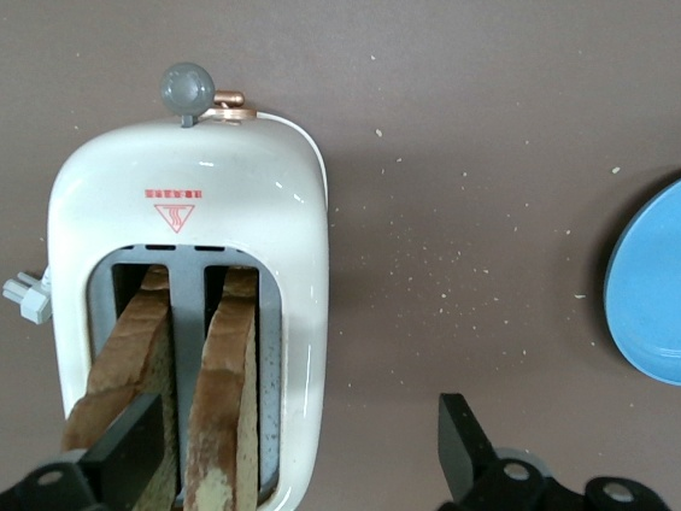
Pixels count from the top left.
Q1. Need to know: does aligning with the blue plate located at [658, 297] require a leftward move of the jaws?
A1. no

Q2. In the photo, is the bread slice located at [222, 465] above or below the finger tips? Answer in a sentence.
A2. The bread slice located at [222, 465] appears below the finger tips in the photo.

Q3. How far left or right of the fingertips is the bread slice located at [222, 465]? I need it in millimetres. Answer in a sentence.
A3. Centering the tool tip on the bread slice located at [222, 465] calls for a sideways translation of 27 mm to the left.

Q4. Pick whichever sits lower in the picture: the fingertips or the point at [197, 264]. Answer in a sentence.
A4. In the picture, the fingertips appear lower than the point at [197, 264].

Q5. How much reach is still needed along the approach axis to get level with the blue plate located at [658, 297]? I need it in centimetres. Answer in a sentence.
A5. Along the gripper's pointing direction, the blue plate located at [658, 297] lies ahead of the fingertips by 23.7 cm.

